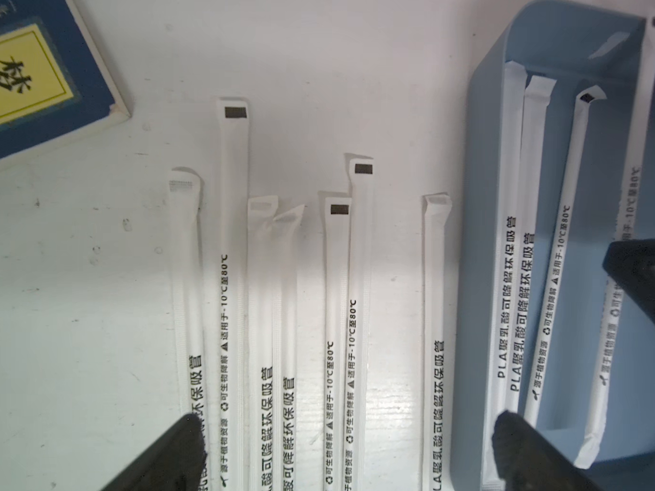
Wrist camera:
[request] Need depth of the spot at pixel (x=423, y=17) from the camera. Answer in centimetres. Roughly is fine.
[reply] approx. 18 centimetres
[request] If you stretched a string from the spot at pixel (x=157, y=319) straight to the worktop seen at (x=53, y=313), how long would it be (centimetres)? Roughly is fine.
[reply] approx. 4 centimetres
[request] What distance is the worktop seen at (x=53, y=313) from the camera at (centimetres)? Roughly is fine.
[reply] approx. 16 centimetres
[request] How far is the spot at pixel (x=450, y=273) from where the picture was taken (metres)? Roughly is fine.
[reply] approx. 0.18 metres
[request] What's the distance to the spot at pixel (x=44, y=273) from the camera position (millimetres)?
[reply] approx. 160 millimetres
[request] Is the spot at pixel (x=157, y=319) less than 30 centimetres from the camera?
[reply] yep
